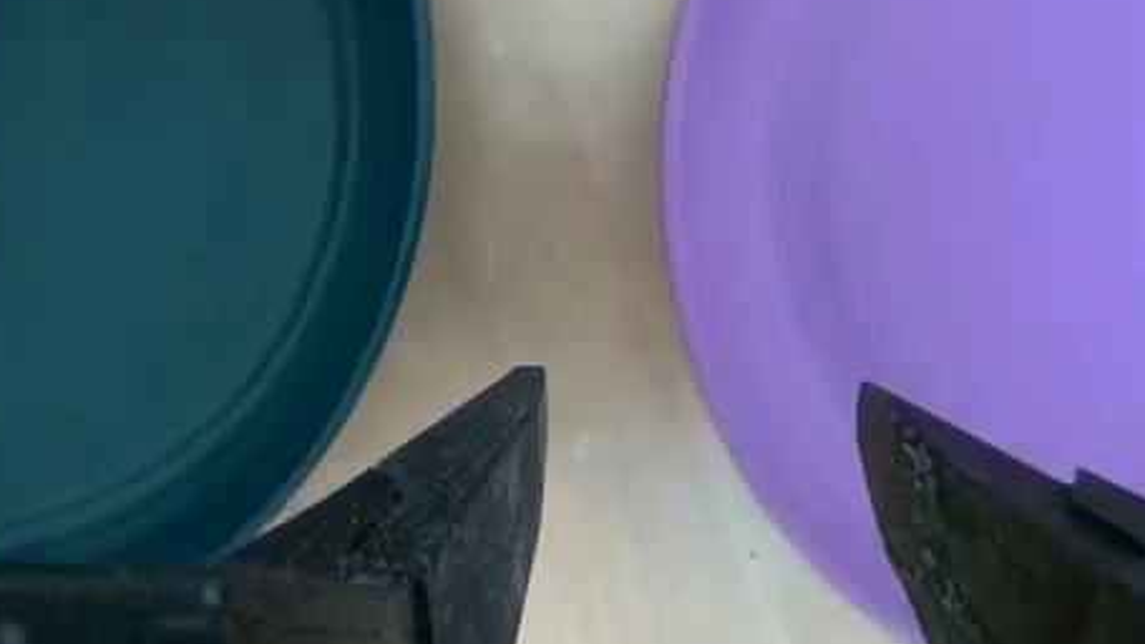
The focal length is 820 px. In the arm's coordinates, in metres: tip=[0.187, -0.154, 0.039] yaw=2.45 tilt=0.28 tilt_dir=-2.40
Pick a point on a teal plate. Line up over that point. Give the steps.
Teal plate: pixel (119, 21)
Spot straight below the gripper: (658, 339)
Offset right in the image ≈ -0.092 m
Offset up in the image ≈ 0.055 m
Image right, in the arm's axes = (cos(yaw), sin(yaw)) = (cos(2.45), sin(2.45)) = (-0.770, 0.638)
Image up, in the arm's axes = (-sin(yaw), cos(yaw)) = (-0.638, -0.770)
Move = offset right × image right + offset up × image up = -0.092 × (-0.770, 0.638) + 0.055 × (-0.638, -0.770) = (0.036, -0.101) m
Target = tip + move = (0.187, -0.154) + (0.036, -0.101) = (0.223, -0.255) m
Length of the move = √(0.036² + (-0.101)²) = 0.107 m
Already lined up (within 0.02 m)? 0.107 ≥ 0.02, so no
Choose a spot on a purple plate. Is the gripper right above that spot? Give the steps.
Purple plate: pixel (1043, 99)
Spot straight below the gripper: (658, 339)
Offset right in the image ≈ 0.067 m
Offset up in the image ≈ 0.044 m
Image right, in the arm's axes = (cos(yaw), sin(yaw)) = (cos(2.45), sin(2.45)) = (-0.770, 0.638)
Image up, in the arm's axes = (-sin(yaw), cos(yaw)) = (-0.638, -0.770)
Move = offset right × image right + offset up × image up = 0.067 × (-0.770, 0.638) + 0.044 × (-0.638, -0.770) = (-0.080, 0.009) m
Target = tip + move = (0.187, -0.154) + (-0.080, 0.009) = (0.107, -0.145) m
Length of the move = √((-0.080)² + 0.009²) = 0.081 m
Lined up (within 0.02 m)? 0.081 ≥ 0.02, so no
